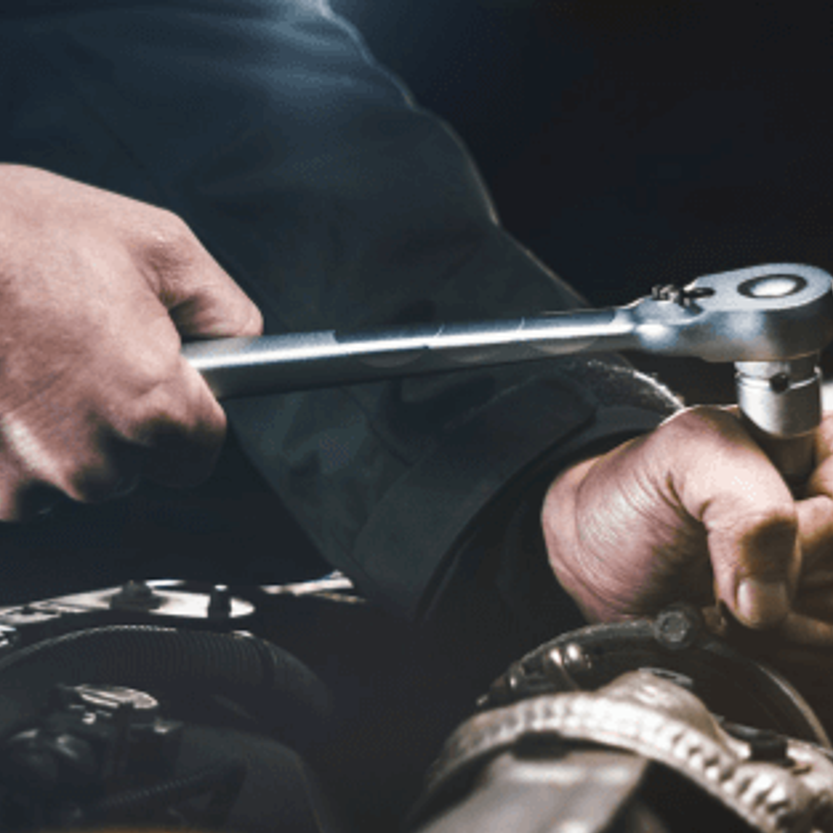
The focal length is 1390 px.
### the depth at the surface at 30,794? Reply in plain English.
The z-distance from the camera to the surface at 30,794 is 34.0 cm.

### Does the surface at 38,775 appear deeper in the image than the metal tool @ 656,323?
no

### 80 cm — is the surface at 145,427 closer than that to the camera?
yes

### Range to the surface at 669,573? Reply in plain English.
The surface at 669,573 sits 52.5 cm from the camera.

